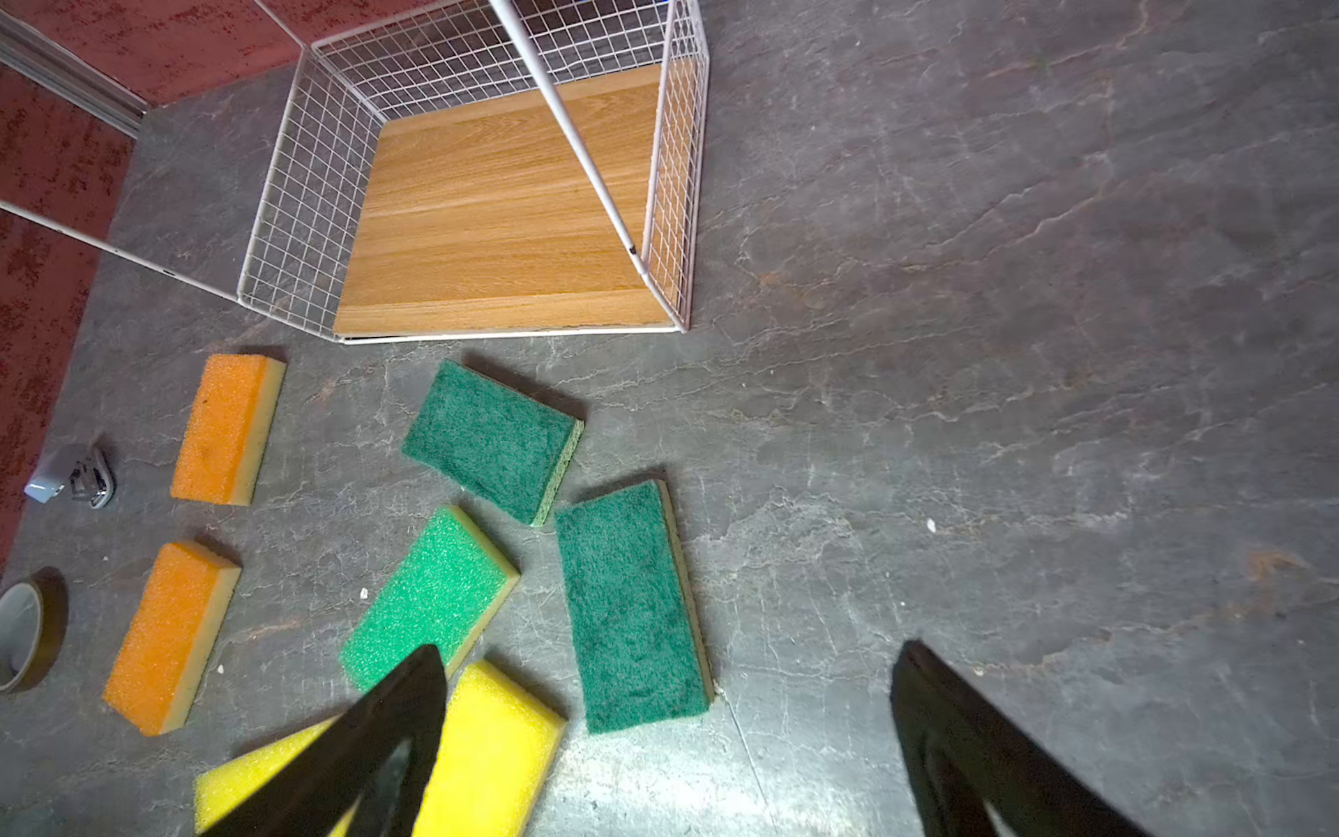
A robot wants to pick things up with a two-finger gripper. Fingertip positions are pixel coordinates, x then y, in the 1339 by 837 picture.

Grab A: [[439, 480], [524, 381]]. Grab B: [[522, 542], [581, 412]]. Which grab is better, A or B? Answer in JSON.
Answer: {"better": "A", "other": "off_balance"}

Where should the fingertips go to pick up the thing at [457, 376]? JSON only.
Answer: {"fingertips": [[471, 504], [525, 377]]}

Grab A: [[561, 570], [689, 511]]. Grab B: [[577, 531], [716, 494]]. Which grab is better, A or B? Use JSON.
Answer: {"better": "A", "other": "finger_hits_object"}

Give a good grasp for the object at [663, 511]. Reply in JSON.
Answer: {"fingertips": [[566, 616], [707, 580]]}

